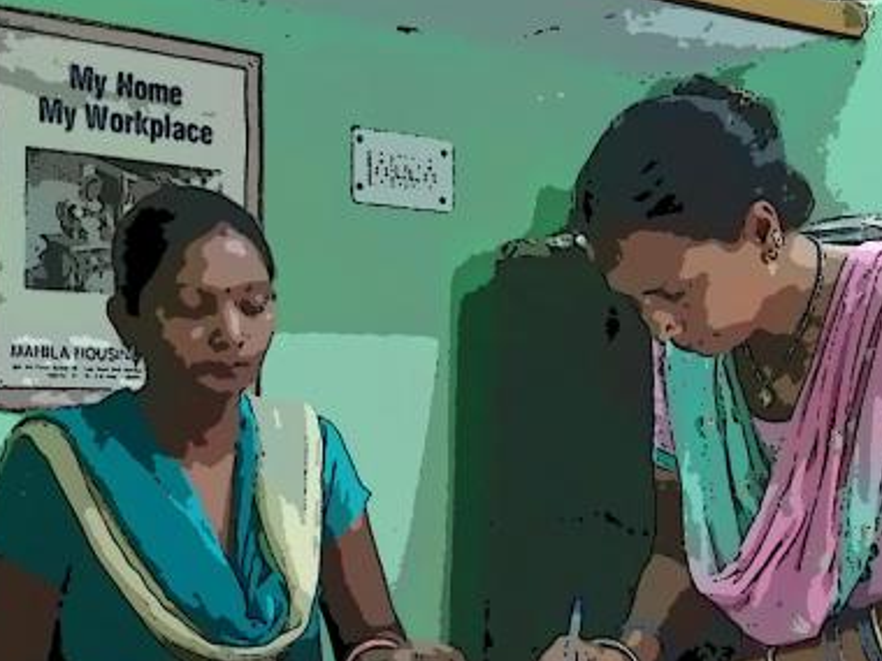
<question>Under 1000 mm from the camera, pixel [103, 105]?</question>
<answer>no</answer>
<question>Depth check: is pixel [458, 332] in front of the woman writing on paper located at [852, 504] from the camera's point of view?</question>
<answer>no</answer>
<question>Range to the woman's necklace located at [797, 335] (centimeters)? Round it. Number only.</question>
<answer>199</answer>
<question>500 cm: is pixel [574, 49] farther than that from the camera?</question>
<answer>no</answer>
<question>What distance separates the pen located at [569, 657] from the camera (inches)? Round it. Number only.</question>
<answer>77</answer>
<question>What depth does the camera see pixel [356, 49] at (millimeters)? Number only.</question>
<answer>2268</answer>
